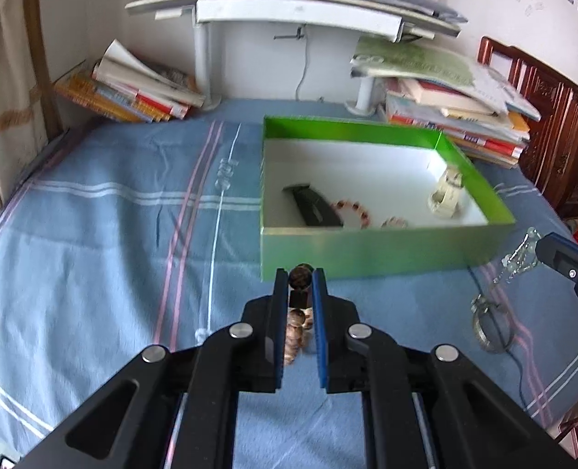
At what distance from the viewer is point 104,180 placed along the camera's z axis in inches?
13.73

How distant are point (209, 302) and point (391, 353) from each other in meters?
0.210

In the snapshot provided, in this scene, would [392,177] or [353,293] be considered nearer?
[353,293]

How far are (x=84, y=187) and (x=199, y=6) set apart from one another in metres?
0.300

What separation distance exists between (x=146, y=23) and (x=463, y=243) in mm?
704

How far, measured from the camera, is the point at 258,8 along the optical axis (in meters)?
0.242

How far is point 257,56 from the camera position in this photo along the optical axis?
0.530m

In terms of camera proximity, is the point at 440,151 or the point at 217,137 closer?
the point at 440,151

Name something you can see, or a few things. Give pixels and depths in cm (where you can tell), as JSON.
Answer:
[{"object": "cream watch", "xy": [447, 193], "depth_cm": 30.8}, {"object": "ring", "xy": [493, 322]}, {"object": "green box", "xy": [371, 251], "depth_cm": 24.4}, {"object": "black band", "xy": [314, 207]}, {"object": "red bead bracelet", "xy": [355, 209]}, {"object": "white shelf", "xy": [297, 12], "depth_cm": 24.8}]

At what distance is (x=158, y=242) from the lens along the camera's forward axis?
292 mm

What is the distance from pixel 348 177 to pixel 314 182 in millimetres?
52

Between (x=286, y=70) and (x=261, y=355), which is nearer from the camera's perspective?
(x=261, y=355)

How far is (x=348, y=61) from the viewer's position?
1.784ft

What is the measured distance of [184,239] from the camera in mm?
298

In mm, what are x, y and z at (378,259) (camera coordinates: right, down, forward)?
(82, 24, 254)

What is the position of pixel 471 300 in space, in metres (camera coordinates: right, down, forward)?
(0.200, 0.079, 0.261)

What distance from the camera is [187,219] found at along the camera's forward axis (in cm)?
31.8

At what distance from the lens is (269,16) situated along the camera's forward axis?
0.825 ft
